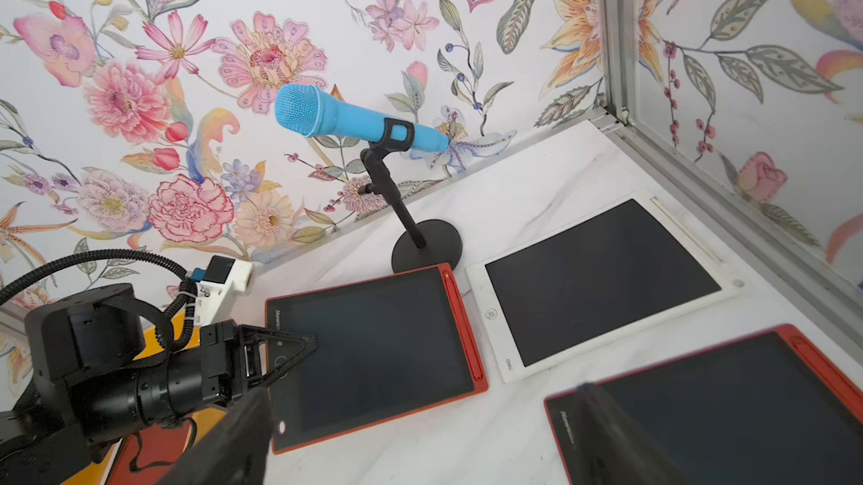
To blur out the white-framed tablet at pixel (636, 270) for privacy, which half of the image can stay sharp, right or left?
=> left
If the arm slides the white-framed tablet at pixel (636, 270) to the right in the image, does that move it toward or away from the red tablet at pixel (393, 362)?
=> away from
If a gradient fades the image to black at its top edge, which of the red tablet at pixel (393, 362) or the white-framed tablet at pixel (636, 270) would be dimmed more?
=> the white-framed tablet
